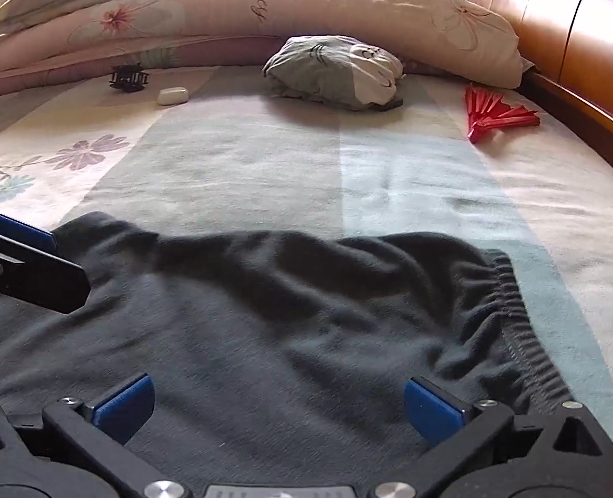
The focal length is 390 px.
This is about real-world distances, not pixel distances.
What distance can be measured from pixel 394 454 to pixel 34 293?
0.506 ft

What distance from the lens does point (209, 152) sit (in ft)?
1.317

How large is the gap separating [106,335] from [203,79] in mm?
623

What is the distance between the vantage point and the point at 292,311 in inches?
8.34

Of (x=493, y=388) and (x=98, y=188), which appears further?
(x=98, y=188)

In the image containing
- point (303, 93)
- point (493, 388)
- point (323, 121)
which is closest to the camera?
point (493, 388)

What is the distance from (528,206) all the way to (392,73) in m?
0.329

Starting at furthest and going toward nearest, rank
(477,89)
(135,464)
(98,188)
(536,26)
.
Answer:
(536,26)
(477,89)
(98,188)
(135,464)

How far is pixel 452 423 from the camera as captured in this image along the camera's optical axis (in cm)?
9.6

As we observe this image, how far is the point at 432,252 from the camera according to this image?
0.234 m

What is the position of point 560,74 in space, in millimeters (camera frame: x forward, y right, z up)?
(687, 578, 409)

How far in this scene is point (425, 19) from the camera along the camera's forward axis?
0.697 meters

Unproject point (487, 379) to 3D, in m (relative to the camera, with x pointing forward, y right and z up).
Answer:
(0.169, 0.089, -0.061)

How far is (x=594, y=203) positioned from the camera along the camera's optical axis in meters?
0.370

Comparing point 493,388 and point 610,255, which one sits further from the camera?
point 610,255

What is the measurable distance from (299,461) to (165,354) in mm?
88

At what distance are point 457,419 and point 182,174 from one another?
1.097ft

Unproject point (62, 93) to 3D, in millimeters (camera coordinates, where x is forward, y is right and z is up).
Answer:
(688, -521, 357)

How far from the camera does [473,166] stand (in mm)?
413

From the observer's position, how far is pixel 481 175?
39.5 centimetres

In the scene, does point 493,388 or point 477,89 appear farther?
point 477,89

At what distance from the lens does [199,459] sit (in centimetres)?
14.5

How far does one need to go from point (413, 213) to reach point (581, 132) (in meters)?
0.569
